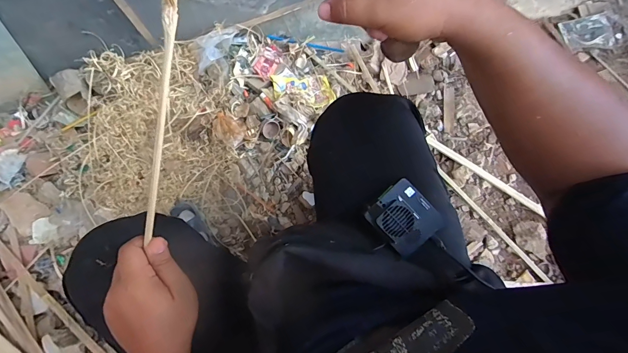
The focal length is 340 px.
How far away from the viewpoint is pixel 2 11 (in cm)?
78.0

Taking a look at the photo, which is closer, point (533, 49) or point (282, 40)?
point (533, 49)

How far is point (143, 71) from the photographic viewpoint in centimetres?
91.6

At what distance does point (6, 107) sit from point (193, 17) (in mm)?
581

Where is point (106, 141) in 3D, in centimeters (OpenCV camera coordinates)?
(-50.5, -8.6, 83.3)

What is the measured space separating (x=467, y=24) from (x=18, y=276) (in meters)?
1.029

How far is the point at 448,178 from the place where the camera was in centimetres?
90.3

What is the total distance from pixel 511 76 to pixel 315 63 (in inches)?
29.73

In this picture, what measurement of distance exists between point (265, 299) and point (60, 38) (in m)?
0.897

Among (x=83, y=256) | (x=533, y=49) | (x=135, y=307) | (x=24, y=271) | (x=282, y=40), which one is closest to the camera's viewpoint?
(x=533, y=49)

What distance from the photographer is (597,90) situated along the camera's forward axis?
301 mm

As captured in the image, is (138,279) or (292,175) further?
(292,175)

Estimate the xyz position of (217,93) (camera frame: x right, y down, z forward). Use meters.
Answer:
(-0.257, -0.222, 0.911)

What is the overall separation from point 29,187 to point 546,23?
5.095ft

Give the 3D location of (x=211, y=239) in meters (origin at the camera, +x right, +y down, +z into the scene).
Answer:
(-0.250, 0.152, 0.832)

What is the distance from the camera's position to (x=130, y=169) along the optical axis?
2.793 feet

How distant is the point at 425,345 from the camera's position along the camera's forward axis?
0.943ft

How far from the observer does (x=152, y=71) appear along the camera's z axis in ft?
2.997

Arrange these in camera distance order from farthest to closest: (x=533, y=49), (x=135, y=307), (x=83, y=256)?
(x=83, y=256) → (x=135, y=307) → (x=533, y=49)

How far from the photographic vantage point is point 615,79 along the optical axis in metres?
1.075

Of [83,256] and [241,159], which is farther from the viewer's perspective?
[241,159]

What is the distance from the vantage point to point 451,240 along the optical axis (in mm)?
472

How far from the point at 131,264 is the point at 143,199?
56.1cm
